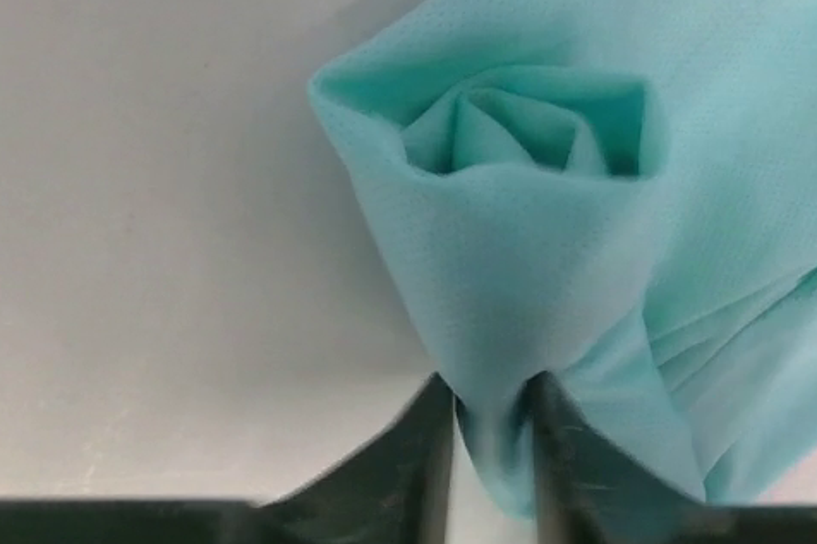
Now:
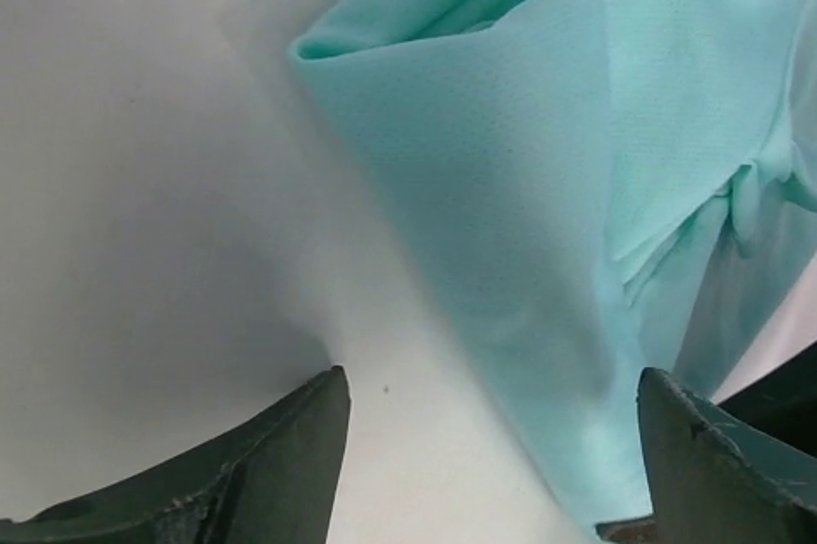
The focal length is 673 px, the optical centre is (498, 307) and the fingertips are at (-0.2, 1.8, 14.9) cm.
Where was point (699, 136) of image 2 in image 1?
out of view
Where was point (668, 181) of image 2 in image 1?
[793, 230]
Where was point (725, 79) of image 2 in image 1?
out of view
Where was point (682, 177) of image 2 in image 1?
[812, 227]
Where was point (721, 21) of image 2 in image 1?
out of view
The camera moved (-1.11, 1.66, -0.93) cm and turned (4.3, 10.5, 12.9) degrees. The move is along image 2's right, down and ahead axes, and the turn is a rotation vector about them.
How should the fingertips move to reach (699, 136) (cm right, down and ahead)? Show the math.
In image 1: out of view, so can't triangulate
Depth by eye ≈ 19.7 cm
Right of the camera = (x − centre x) × depth / focal length = (699 − 498) × 19.7 / 673 = 5.9 cm
Down from the camera = (y − centre y) × depth / focal length = (136 − 307) × 19.7 / 673 = -5.0 cm
Offset = (right, down, depth) − fingertips = (5.9, -5.0, 19.7) − (-0.2, 1.8, 14.9) = (6.1, -6.8, 4.8) cm
Between the fingers? no
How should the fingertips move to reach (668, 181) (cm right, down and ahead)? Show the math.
In image 1: (793, 230)
Lens distortion: small
Corrected for the turn = (793, 230) rotated by (-4.3, -10.5, -12.9) degrees = (638, 237)
Parallax in y = 237 − 181 = 56 px
Pixels from centre = 237 − 307 = -70 px
Depth = (focal length × move down − pixels from centre × move ahead) / parallax = (673 × 1.66 − (-70) × (-0.93)) / 56 = (1117.18 − 65.1) / 56 = 1052.08 / 56 = 18.8 cm
Right of the camera = (x − centre x) × depth / focal length = (668 − 498) × 18.8 / 673 = 4.7 cm
Down from the camera = (y − centre y) × depth / focal length = (181 − 307) × 18.8 / 673 = -3.5 cm
Offset = (right, down, depth) − fingertips = (4.7, -3.5, 18.8) − (-0.2, 1.8, 14.9) = (4.9, -5.3, 3.9) cm
Between the fingers? no
